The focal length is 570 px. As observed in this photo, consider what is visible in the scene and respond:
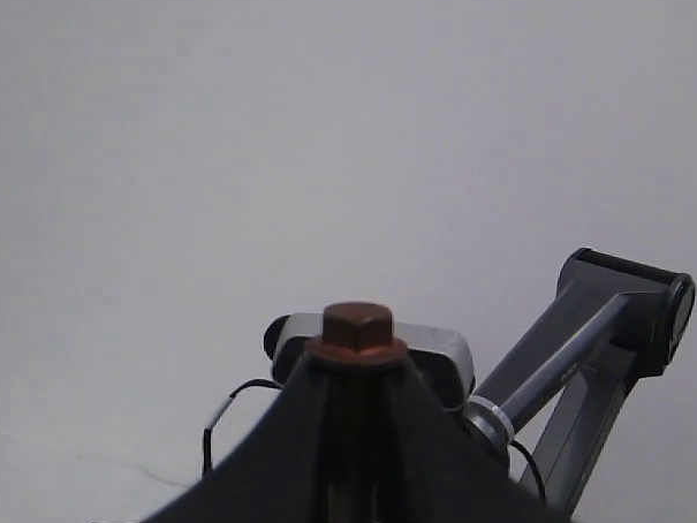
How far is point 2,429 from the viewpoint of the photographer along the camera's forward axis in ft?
2.346

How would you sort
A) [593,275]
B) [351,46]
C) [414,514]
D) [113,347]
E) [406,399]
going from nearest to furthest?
[414,514]
[406,399]
[593,275]
[351,46]
[113,347]

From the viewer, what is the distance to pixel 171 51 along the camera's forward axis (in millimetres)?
599

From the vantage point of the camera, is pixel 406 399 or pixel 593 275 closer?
pixel 406 399

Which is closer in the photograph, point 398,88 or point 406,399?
point 406,399

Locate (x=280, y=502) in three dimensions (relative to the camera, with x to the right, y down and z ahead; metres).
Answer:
(-0.008, 0.028, 0.068)

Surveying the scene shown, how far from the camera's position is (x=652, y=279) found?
1.366 ft

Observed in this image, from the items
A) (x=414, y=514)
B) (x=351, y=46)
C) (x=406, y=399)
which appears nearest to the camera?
(x=414, y=514)

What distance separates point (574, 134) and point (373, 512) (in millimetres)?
555

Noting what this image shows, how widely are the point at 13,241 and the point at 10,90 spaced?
0.171m

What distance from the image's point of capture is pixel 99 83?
2.020ft

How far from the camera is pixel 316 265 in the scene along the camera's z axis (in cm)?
63.8

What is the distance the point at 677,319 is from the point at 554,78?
271 millimetres

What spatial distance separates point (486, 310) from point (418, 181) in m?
0.161

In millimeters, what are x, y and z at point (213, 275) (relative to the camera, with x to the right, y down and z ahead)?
(-155, 16, 654)

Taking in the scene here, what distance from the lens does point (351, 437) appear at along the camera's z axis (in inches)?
4.05

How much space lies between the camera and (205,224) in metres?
0.641

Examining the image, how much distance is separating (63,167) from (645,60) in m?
0.625

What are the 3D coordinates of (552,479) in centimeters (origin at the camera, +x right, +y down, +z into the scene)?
(15.3, 16.4, 44.2)

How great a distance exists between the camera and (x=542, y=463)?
449 millimetres

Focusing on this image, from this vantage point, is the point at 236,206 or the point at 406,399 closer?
the point at 406,399

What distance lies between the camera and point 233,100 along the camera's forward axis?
0.607m

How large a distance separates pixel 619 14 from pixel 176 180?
0.486 meters
